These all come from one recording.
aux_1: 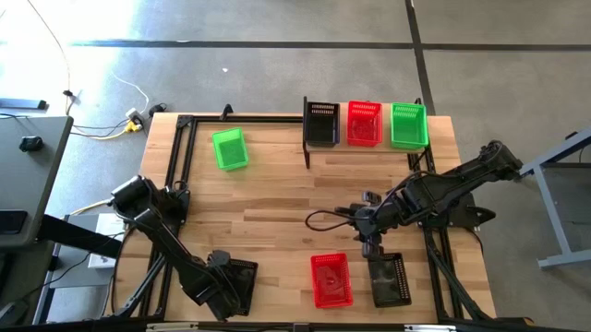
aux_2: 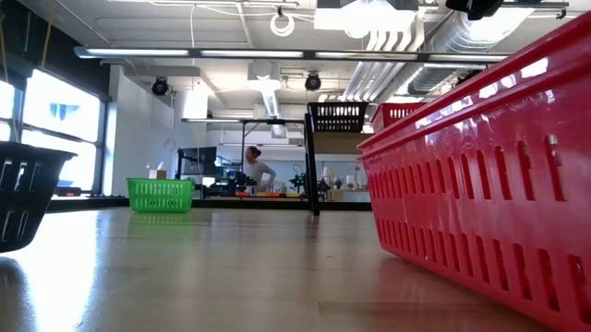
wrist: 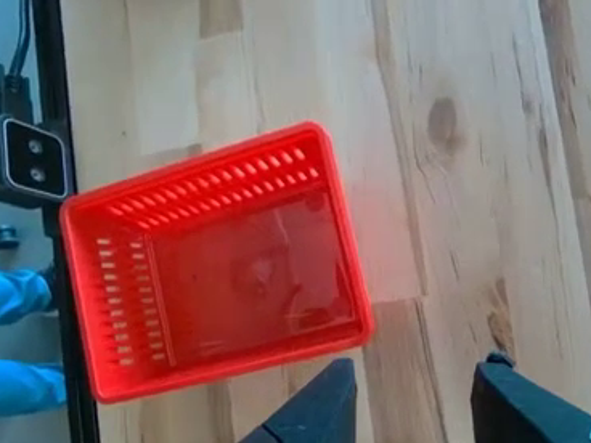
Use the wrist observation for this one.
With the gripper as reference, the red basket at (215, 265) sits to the left.
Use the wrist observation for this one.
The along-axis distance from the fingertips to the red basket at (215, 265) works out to 217 mm.
